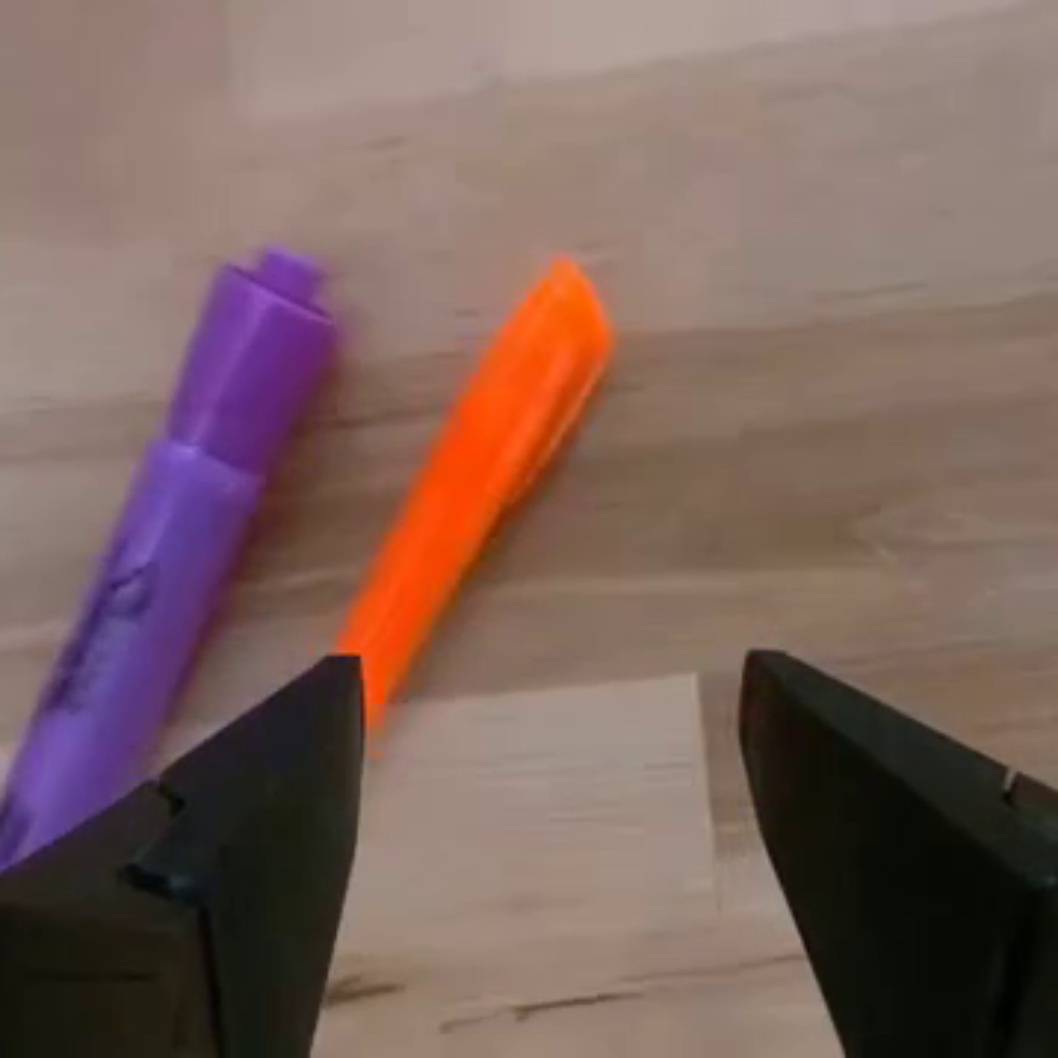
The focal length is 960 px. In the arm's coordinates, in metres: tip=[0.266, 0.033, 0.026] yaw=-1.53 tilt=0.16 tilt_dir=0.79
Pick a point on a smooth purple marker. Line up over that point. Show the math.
Smooth purple marker: at (146, 571)
Spot straight below the gripper: (570, 583)
Gap right in the image ≈ -0.062 m
Gap up in the image ≈ 0.005 m
Image right, in the arm's axes = (cos(yaw), sin(yaw)) = (cos(-1.53), sin(-1.53)) = (0.041, -0.999)
Image up, in the arm's axes = (-sin(yaw), cos(yaw)) = (0.999, 0.041)
Move = gap right × image right + gap up × image up = -0.062 × (0.041, -0.999) + 0.005 × (0.999, 0.041) = (0.002, 0.062) m
Target = tip + move = (0.266, 0.033) + (0.002, 0.062) = (0.268, 0.095) m
Distance to move = √(0.002² + 0.062²) = 0.062 m
Already lined up (within 0.02 m)? 0.062 ≥ 0.02, so no
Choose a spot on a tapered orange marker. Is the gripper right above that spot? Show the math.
Tapered orange marker: at (471, 480)
Spot straight below the gripper: (570, 583)
Gap right in the image ≈ -0.014 m
Gap up in the image ≈ 0.018 m
Image right, in the arm's axes = (cos(yaw), sin(yaw)) = (cos(-1.53), sin(-1.53)) = (0.041, -0.999)
Image up, in the arm's axes = (-sin(yaw), cos(yaw)) = (0.999, 0.041)
Move = gap right × image right + gap up × image up = -0.014 × (0.041, -0.999) + 0.018 × (0.999, 0.041) = (0.017, 0.015) m
Target = tip + move = (0.266, 0.033) + (0.017, 0.015) = (0.283, 0.048) m
Distance to move = √(0.017² + 0.015²) = 0.023 m
Lined up (within 0.02 m)? 0.023 ≥ 0.02, so no
